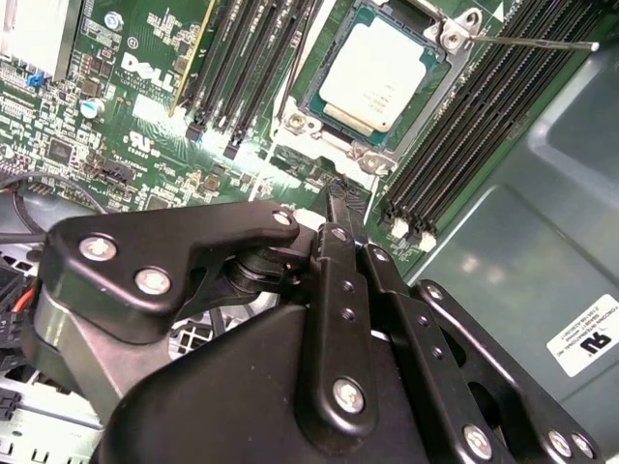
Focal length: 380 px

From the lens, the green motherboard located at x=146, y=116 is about eight inches away.
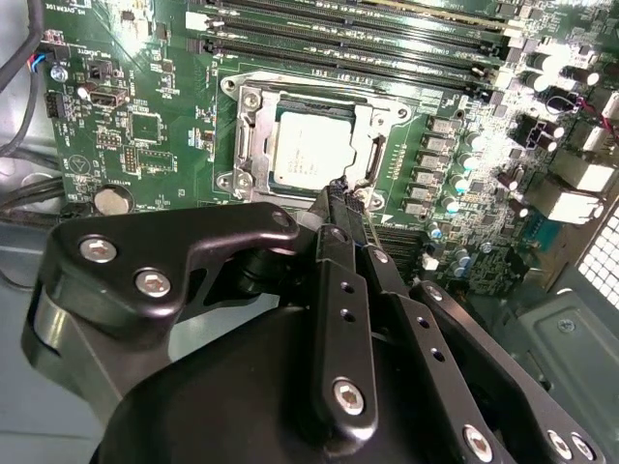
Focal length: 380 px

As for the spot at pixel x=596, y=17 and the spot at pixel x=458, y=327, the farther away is the spot at pixel x=596, y=17.
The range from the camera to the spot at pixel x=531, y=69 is eight inches.
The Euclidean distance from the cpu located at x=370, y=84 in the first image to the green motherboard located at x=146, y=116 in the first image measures five inches.
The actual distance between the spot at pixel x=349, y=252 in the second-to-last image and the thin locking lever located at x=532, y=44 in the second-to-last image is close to four inches.
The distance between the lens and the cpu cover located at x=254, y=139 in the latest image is eight inches.
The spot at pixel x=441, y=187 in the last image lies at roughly nine inches from the camera.
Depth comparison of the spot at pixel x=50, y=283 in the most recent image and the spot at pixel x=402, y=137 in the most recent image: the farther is the spot at pixel x=402, y=137 in the most recent image.
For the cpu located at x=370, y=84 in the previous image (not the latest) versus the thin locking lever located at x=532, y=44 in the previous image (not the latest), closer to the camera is the thin locking lever.
